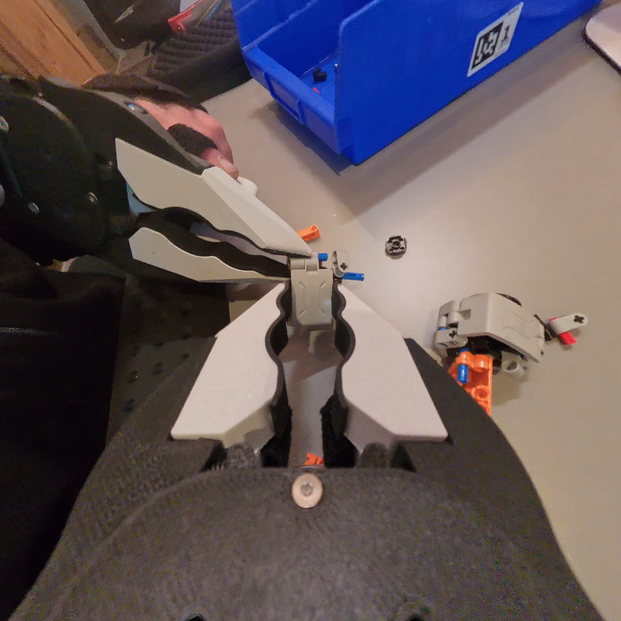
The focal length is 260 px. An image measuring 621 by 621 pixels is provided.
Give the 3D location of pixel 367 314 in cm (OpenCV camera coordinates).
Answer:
(2.3, 0.2, 10.6)

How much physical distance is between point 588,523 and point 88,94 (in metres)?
0.289

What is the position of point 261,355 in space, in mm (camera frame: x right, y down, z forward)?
(-16, 15, 85)

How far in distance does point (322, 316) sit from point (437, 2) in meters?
0.211

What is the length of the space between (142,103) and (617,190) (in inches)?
11.89

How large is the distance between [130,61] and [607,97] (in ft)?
10.084

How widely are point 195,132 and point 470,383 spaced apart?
202mm

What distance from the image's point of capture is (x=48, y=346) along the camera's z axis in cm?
17.5

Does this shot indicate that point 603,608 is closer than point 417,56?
Yes

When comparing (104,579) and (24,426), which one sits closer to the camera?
(104,579)

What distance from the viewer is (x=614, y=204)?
0.168 m

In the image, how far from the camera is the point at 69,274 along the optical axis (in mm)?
240

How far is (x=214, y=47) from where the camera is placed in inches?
13.49

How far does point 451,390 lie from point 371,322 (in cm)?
3.7

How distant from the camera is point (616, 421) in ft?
0.423

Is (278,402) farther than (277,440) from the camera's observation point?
No

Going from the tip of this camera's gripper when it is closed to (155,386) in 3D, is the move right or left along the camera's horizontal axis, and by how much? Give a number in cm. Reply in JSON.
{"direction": "left", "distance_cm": 11.4}

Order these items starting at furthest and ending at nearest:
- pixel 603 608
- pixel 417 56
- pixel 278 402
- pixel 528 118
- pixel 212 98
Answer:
pixel 212 98, pixel 528 118, pixel 417 56, pixel 603 608, pixel 278 402

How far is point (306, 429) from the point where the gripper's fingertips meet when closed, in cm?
9.4

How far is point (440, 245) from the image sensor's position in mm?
191

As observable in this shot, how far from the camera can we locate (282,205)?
0.254 metres

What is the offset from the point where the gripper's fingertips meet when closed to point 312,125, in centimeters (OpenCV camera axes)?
(0.1, -15.1, 8.1)

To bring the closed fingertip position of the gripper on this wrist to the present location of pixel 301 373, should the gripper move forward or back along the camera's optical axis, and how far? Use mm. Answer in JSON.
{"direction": "forward", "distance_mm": 32}

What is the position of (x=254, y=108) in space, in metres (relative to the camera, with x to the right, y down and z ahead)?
(-0.072, -0.260, 0.336)

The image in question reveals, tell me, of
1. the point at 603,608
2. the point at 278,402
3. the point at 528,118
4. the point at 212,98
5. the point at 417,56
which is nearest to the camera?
the point at 278,402

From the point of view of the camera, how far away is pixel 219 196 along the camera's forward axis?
0.410 ft

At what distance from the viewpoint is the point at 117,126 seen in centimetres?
11.5
